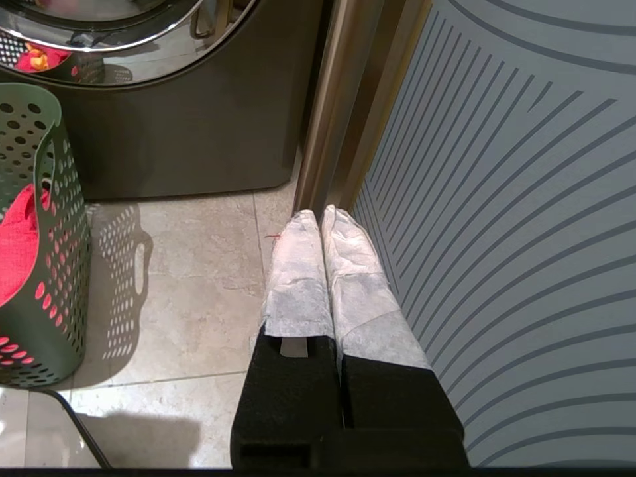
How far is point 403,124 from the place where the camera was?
342mm

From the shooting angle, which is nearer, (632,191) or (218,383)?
(632,191)

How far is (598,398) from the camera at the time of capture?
0.214 meters

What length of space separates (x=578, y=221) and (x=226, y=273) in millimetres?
683

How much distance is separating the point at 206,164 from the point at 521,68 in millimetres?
664

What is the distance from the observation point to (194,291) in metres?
0.783

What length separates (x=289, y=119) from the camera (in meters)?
0.790

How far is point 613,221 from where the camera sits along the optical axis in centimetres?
19.6

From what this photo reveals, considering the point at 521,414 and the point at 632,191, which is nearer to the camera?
the point at 632,191

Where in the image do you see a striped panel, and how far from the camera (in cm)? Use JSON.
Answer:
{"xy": [521, 199], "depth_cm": 24.2}

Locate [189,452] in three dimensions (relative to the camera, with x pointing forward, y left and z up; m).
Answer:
(0.620, 0.192, -0.320)

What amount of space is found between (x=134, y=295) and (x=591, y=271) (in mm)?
719

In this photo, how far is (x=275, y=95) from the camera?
0.728 meters

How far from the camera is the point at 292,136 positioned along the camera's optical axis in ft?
2.716

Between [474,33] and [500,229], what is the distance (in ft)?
0.381

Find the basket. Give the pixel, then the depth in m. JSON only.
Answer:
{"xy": [52, 166], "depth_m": 0.534}

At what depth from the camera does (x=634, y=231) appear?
0.618 ft

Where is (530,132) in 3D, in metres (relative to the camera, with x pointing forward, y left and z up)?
(0.231, -0.110, 0.055)

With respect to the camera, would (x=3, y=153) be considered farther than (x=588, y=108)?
Yes
